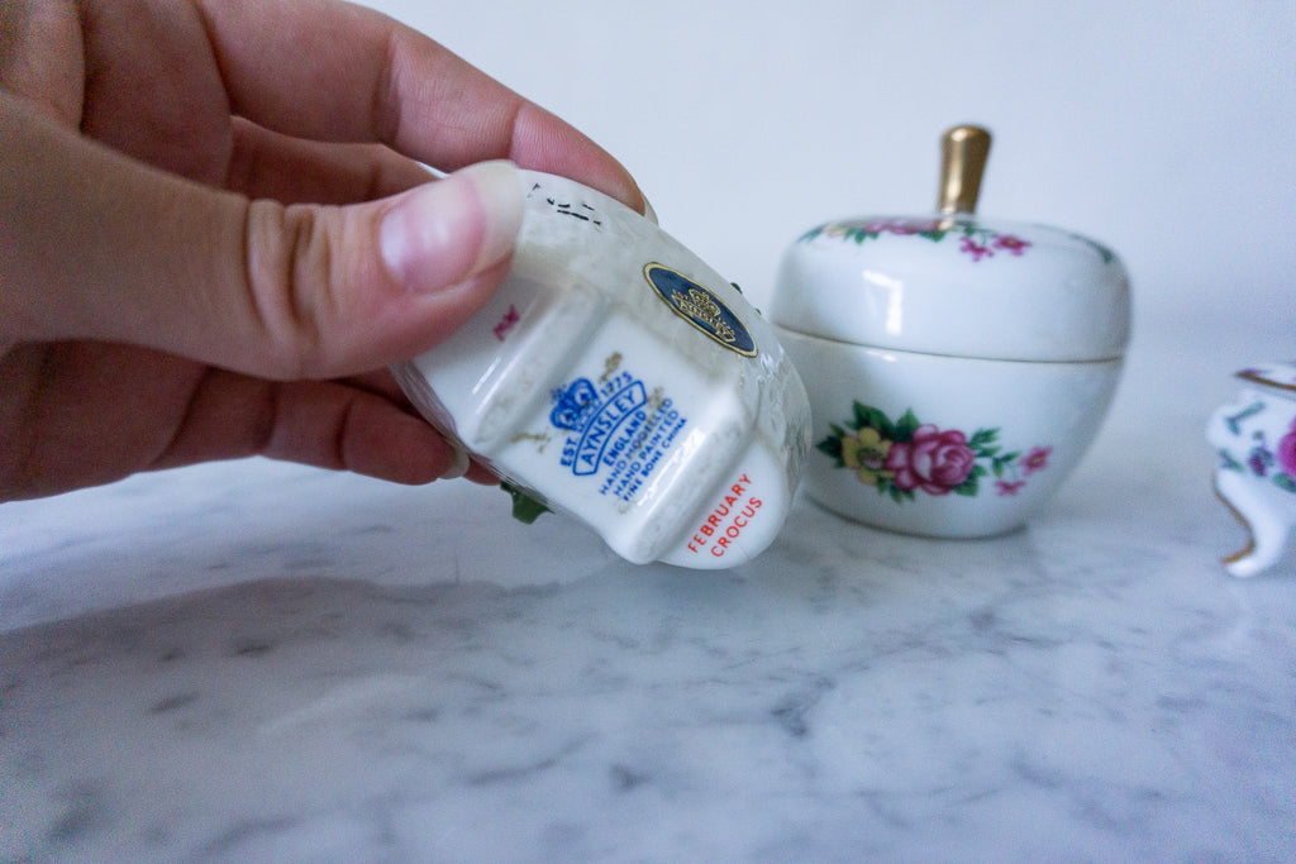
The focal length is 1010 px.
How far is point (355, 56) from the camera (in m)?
0.219
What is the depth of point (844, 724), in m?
0.163
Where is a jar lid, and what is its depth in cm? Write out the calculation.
Position in the image: (957, 278)
Edge pixels: (784, 266), (1128, 291)
Apparent size = √((1128 − 784)² + (291 − 266)²) = 345 px
Physical size ≈ 7.3 cm
Distance from the camera = focal length × physical size ÷ apparent size = 1010 × 7.3 ÷ 345 = 21.4 cm
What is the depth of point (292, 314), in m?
0.141
